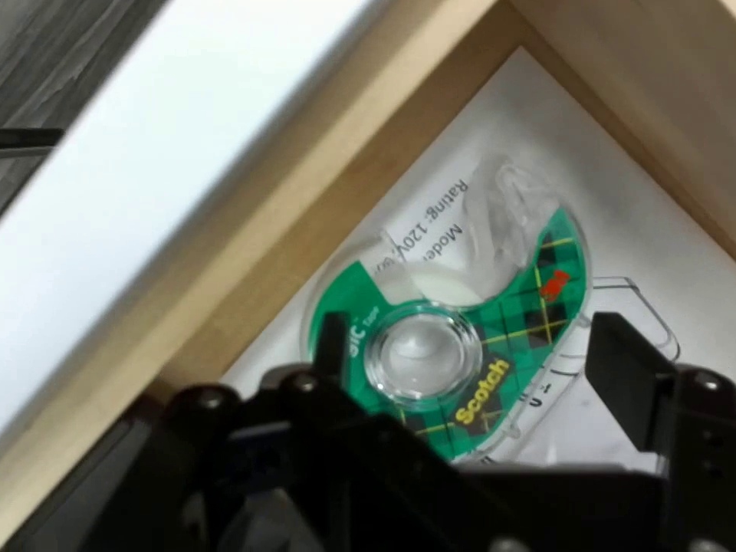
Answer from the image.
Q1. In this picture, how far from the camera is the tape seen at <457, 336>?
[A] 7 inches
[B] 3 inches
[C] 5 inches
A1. A

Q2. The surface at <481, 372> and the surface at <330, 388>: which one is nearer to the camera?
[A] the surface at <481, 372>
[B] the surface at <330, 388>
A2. B

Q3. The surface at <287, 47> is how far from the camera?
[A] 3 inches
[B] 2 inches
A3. A

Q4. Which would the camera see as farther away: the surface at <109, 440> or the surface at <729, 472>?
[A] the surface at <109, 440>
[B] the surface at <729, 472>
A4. A

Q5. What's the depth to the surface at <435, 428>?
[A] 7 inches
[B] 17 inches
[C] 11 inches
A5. A

